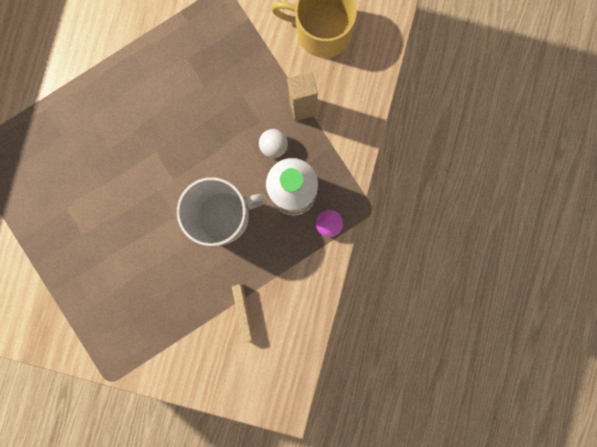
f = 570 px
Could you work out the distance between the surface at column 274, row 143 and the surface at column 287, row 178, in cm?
12.7 centimeters
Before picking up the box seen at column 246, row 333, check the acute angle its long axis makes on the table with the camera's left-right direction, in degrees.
78°
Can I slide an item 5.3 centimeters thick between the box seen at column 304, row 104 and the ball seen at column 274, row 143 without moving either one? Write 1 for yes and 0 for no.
0
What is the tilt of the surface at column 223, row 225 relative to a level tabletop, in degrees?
0°
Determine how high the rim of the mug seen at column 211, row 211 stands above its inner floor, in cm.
10.7 centimeters
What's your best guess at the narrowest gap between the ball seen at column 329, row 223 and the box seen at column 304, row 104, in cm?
14.7 centimeters
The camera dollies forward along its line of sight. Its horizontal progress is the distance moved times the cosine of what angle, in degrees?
87°
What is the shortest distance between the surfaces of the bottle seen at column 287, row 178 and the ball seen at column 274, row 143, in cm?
2.1 centimeters
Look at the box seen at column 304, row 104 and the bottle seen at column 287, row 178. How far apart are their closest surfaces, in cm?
7.5 centimeters
